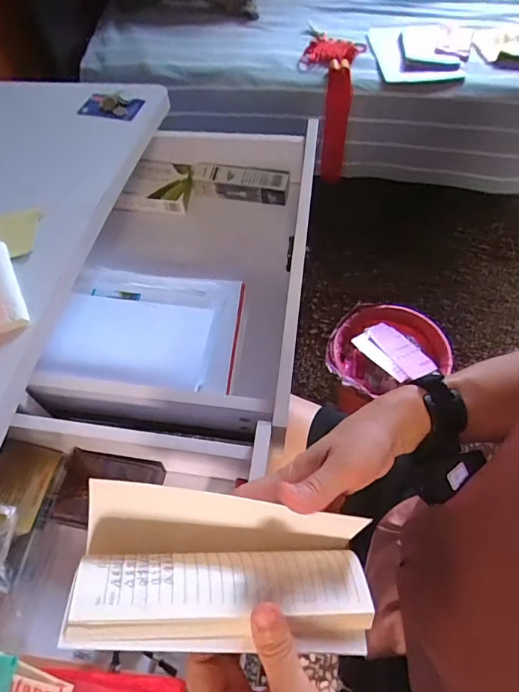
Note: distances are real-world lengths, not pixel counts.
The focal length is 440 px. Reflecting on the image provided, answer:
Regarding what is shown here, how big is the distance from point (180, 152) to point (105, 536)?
600 mm

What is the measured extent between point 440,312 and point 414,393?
109.7 cm

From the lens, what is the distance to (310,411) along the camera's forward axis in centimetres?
67.8

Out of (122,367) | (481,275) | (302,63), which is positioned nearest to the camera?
(122,367)

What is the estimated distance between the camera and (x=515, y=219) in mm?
1490

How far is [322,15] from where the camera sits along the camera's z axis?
3.744ft

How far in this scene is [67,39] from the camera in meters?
1.191

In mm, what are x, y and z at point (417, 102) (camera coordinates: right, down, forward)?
(383, -592, 1083)

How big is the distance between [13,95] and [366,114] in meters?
0.818

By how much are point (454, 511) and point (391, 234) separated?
132.1 centimetres

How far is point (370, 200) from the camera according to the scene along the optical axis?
4.543ft

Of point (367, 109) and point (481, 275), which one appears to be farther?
point (481, 275)

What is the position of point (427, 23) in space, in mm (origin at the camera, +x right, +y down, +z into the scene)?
(412, -791, 1092)

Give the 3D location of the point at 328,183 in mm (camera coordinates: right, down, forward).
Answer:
(207, -488, 1336)

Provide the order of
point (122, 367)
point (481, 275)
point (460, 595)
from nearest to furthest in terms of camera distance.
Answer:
point (460, 595) < point (122, 367) < point (481, 275)

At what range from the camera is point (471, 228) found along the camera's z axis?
1515mm

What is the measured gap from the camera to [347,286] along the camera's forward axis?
148.7cm

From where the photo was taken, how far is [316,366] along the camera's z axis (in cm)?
131.7

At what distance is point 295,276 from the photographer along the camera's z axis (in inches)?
21.97

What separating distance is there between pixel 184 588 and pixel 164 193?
592 mm

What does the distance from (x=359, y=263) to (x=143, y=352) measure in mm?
1080

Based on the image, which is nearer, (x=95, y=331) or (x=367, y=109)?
(x=95, y=331)

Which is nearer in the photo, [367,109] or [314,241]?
[367,109]
